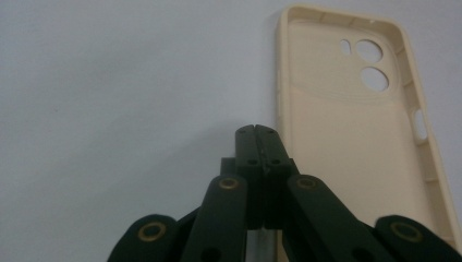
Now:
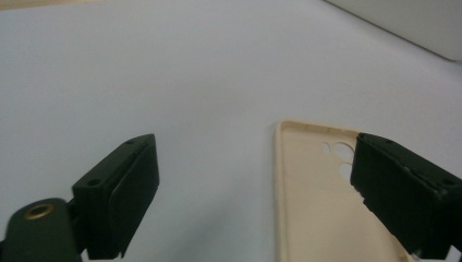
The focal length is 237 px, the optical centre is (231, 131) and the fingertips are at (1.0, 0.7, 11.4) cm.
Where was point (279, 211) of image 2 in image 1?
[283, 129]
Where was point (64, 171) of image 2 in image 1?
out of view
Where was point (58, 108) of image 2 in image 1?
out of view
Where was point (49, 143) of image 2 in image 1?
out of view
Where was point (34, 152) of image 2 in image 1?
out of view
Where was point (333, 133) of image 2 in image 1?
[358, 27]
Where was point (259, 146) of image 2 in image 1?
[258, 45]
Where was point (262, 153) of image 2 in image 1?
[261, 54]
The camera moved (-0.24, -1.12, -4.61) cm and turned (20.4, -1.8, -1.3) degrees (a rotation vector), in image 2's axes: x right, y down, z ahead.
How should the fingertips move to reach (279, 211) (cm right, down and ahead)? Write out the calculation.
Same point in image 1: (283, 129)
Lens distortion: small
Without the rotation = (283, 129) rotated by (-20.4, 1.8, 1.3) degrees = (294, 219)
Disparity in x = 294 - 279 = 15 px
Pixels from centre = 294 - 231 = 63 px
Depth = (focal length · move right - pixels from centre · move ahead) / disparity = (237 · (-0.24) - 63 · (-4.61)) / 15 = (-56.88 - (-290.43)) / 15 = 233.55 / 15 = 15.6 cm
Right of the camera = (x - centre x) · depth / focal length = (279 - 231) · 15.6 / 237 = 3.2 cm
Down from the camera = (y - centre y) · depth / focal length = (211 - 131) · 15.6 / 237 = 5.3 cm
From the fingertips = (right, down, depth) - fingertips = (3.2, 5.3, 15.6) - (1.0, 0.7, 11.4) = (2.2, 4.6, 4.2) cm
If I closed now, would that point be between the fingertips? no
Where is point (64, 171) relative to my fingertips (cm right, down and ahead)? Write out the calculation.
Same point in image 1: out of view, so can't triangulate
Estimated depth ≈ 16.0 cm
Right of the camera = (x - centre x) · depth / focal length = (64 - 231) · 16.0 / 237 = -11.3 cm
Down from the camera = (y - centre y) · depth / focal length = (171 - 131) · 16.0 / 237 = 2.7 cm
From the fingertips = (right, down, depth) - fingertips = (-11.3, 2.7, 16.0) - (1.0, 0.7, 11.4) = (-12.3, 2.0, 4.6) cm
If I closed now, would that point be between the fingertips? no
